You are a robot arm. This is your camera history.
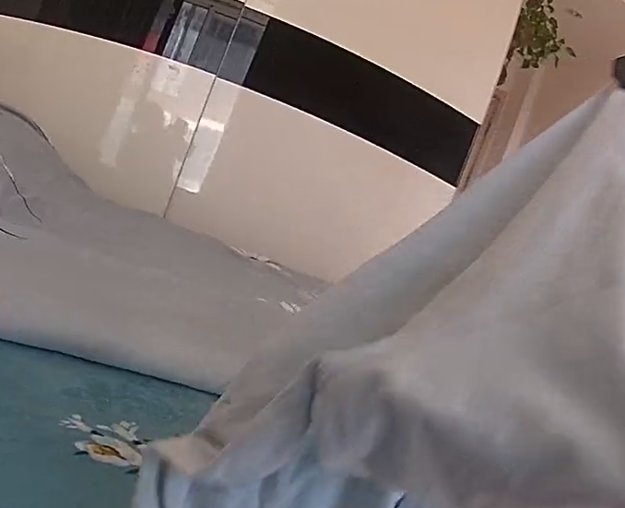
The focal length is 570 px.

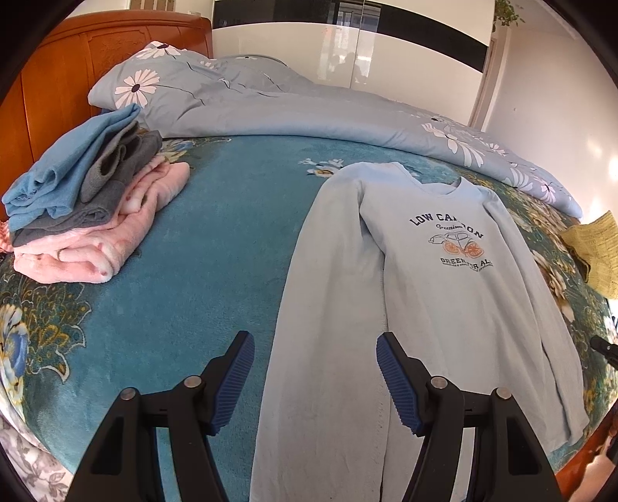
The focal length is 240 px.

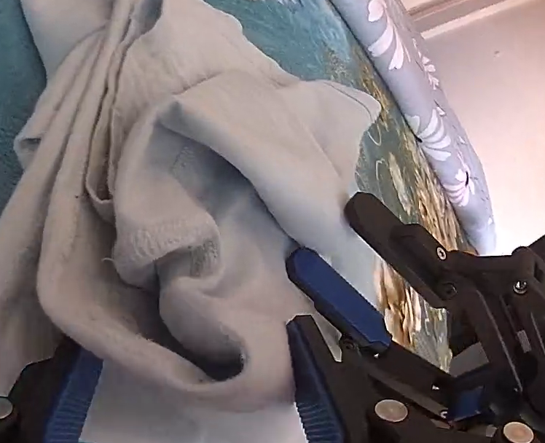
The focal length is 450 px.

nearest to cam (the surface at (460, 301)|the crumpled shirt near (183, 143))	the crumpled shirt near (183, 143)
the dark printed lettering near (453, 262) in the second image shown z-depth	0.25 m
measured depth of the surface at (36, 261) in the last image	0.11 m
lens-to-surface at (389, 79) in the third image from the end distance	2.13 m
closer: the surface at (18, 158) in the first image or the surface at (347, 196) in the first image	the surface at (18, 158) in the first image
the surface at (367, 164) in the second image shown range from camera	0.36 m
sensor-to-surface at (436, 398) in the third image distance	0.20 m
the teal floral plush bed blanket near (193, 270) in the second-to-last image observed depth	0.22 m
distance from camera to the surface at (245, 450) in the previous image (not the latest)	0.12 m
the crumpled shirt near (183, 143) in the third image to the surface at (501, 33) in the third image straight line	3.77 m
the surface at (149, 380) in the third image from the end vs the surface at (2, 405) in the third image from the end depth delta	0.20 m
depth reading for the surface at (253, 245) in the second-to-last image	0.25 m
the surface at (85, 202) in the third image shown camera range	0.12 m
